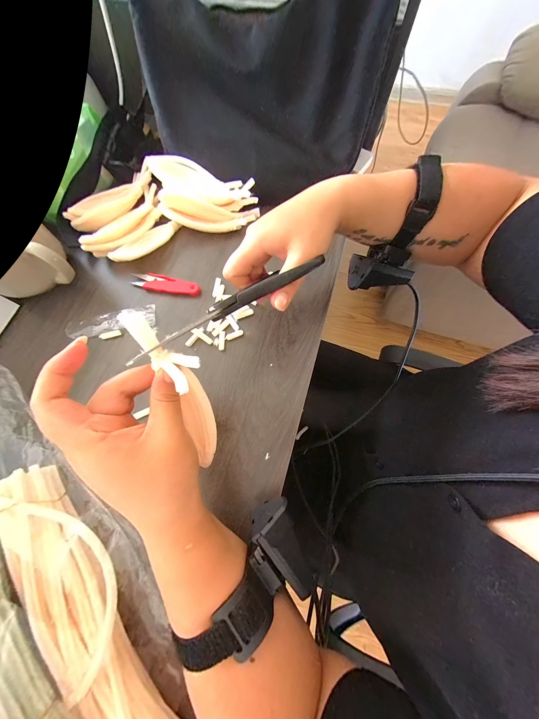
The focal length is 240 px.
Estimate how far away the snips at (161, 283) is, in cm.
34.1
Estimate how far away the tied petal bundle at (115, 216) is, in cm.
36.2
